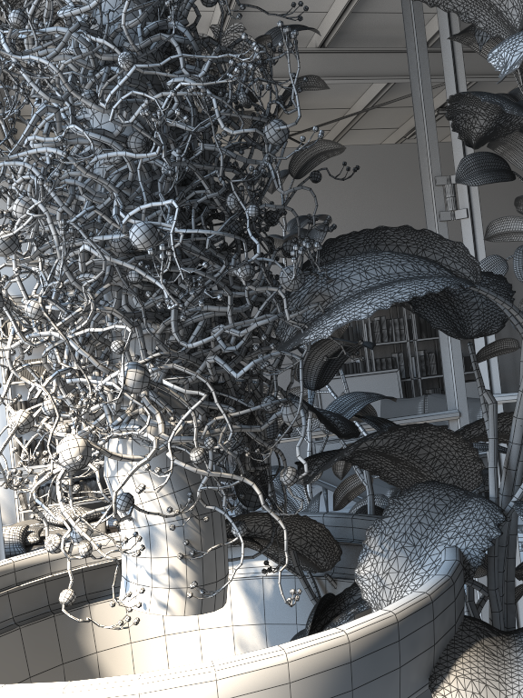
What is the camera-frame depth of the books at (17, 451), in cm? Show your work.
Edges: (16, 435), (15, 466)
True span parallel to the image plane ≈ 30.6 cm
Span in pixels = sqrt((16 - 15)^2 + (466 - 435)^2) = 31 px
Focal length ≈ 810 px
Depth = focal length * true span / span in pixels = 810 * 30.6 / 31 = 799.5 cm
